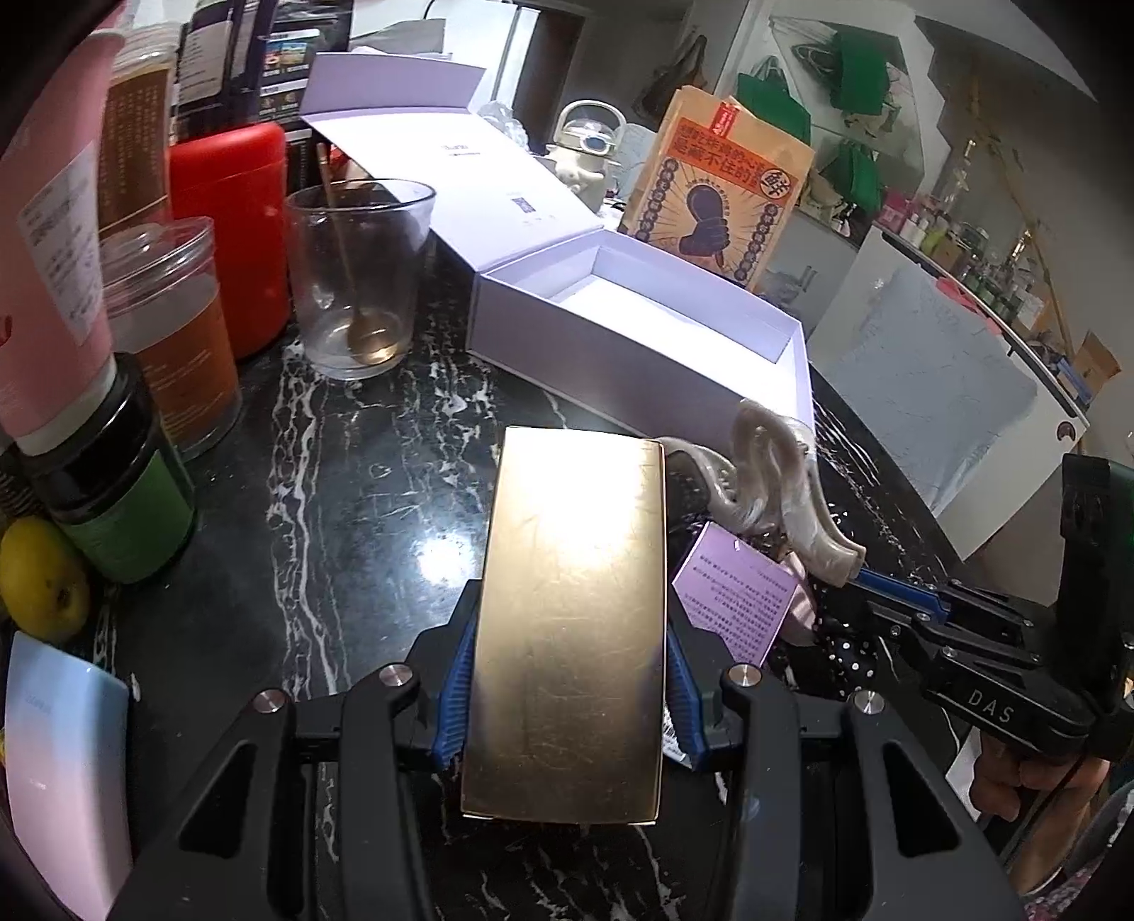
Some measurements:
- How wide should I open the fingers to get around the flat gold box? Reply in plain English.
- Somewhere near 1.7 inches.
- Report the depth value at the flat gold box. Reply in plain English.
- Approximately 3.8 inches.
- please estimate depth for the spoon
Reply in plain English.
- Somewhere near 8.8 inches.
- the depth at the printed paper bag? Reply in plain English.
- I'd estimate 13.7 inches.
